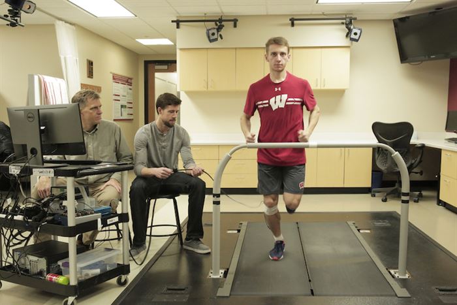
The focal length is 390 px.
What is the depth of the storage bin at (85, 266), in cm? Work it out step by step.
Endpoints: (62, 274), (120, 252)
Physical size ≈ 39.1 cm
Size in the image = √((120 - 62)² + (274 - 252)²) = 62 px
Depth = focal length · physical size / size in the image = 390 · 39.1 / 62 = 246.0 cm
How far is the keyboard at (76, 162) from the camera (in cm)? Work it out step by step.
Endpoints: (43, 162), (101, 162)
Physical size ≈ 37.6 cm
Size in the image = 101 - 43 = 58 px
Depth = focal length · physical size / size in the image = 390 · 37.6 / 58 = 252.8 cm
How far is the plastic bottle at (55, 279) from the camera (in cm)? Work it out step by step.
Endpoints: (45, 276), (69, 281)
Physical size ≈ 13.9 cm
Size in the image = √((69 - 45)² + (281 - 276)²) = 25 px
Depth = focal length · physical size / size in the image = 390 · 13.9 / 25 = 216.8 cm
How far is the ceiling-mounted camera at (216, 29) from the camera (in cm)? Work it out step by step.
Endpoints: (216, 19), (216, 41)
Physical size ≈ 30.5 cm
Size in the image = 41 - 19 = 22 px
Depth = focal length · physical size / size in the image = 390 · 30.5 / 22 = 540.7 cm
